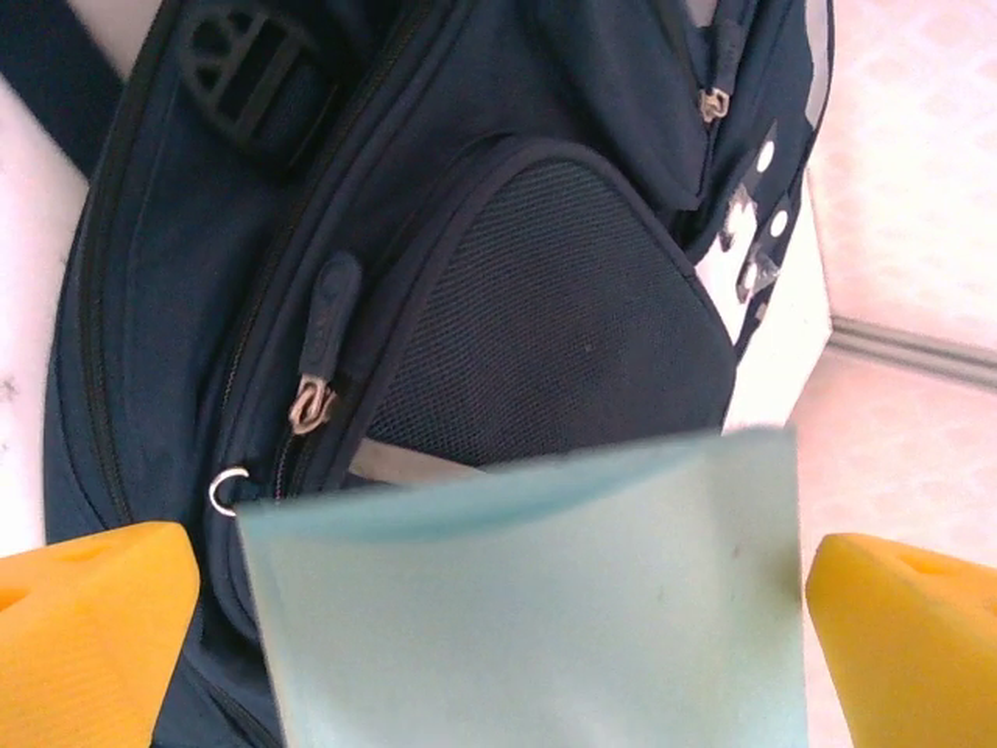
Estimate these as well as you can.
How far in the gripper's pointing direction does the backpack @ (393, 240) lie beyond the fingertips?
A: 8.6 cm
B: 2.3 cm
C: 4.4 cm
A
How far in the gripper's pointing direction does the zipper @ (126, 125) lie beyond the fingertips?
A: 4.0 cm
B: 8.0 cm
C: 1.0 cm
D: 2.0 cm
B
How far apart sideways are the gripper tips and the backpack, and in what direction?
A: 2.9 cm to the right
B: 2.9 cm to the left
B
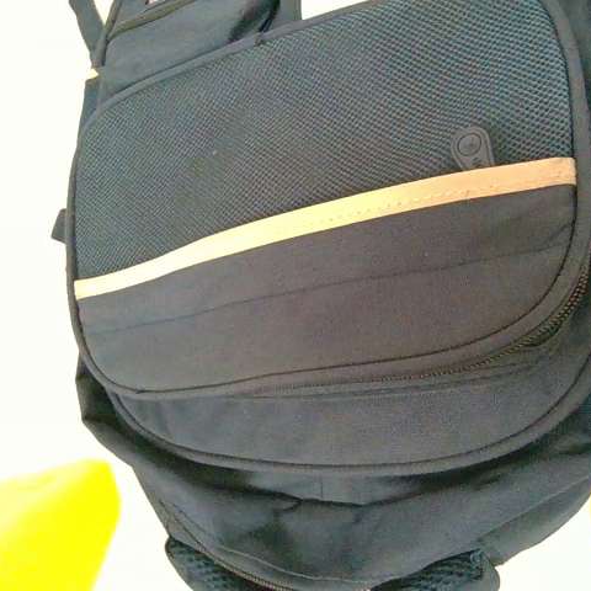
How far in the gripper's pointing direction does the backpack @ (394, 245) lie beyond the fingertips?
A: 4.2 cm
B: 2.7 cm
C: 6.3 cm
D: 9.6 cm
D
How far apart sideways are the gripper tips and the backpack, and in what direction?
1.3 cm to the right
